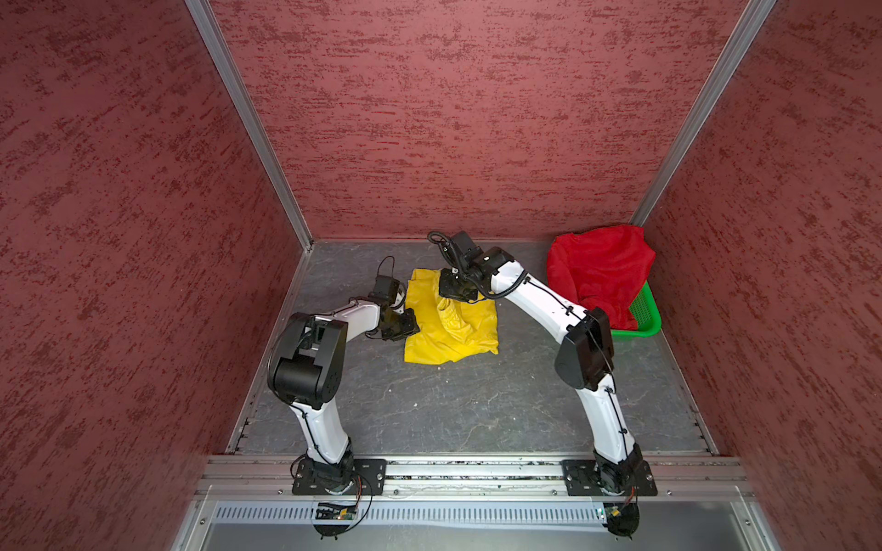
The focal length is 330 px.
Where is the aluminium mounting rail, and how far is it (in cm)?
(678, 476), 77.0 cm
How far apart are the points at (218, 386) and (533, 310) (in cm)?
76.2
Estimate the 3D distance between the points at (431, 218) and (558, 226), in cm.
46.6
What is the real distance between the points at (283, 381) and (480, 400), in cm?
52.2
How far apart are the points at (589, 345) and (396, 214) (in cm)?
82.9
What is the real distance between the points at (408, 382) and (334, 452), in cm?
29.6
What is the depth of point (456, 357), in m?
0.918
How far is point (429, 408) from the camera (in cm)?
85.7
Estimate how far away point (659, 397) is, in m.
0.883
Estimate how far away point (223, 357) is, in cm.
81.8
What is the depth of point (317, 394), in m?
0.497
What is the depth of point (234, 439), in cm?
84.9
